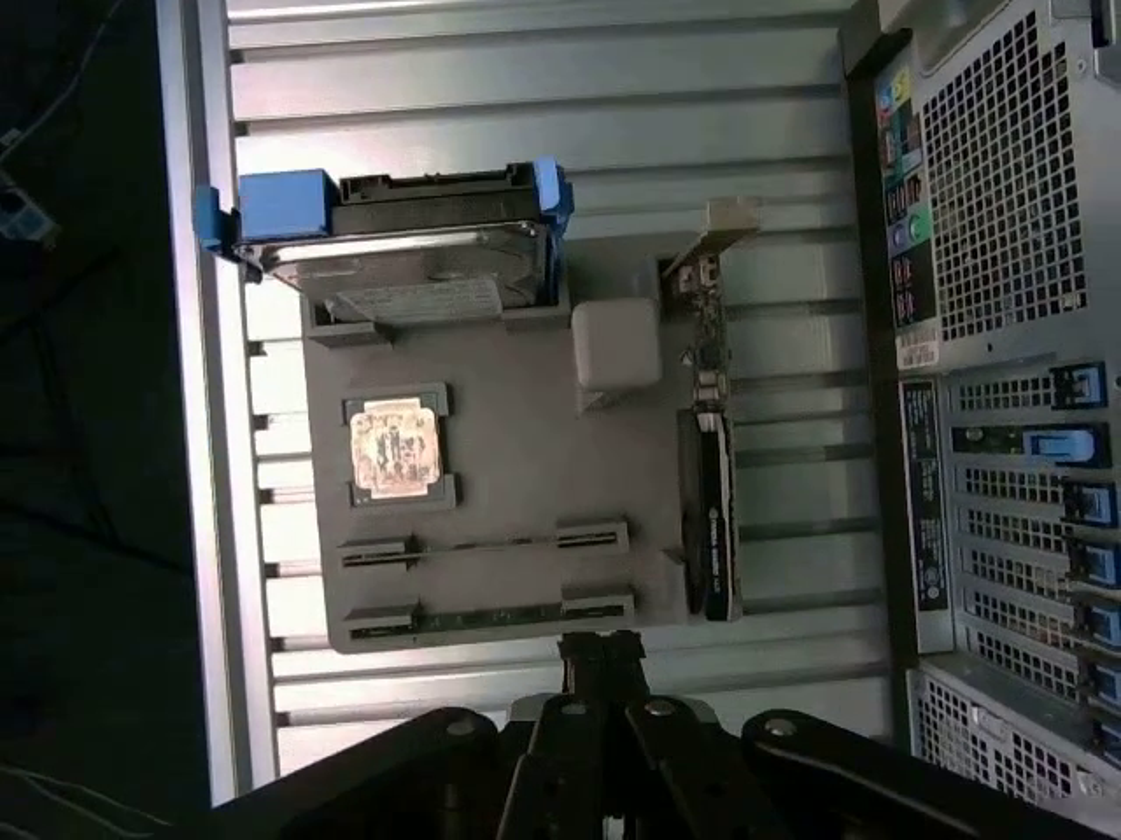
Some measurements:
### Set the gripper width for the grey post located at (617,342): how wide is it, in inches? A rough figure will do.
About 1 in, judging by the image.

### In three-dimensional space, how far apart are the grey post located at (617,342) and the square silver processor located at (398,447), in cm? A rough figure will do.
The distance is about 16 cm.

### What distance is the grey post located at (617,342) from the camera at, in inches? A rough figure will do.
It's roughly 9 in from the lens.

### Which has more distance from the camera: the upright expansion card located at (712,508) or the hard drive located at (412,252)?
I'd go with the upright expansion card.

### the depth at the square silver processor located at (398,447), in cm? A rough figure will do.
It's about 35 cm away.

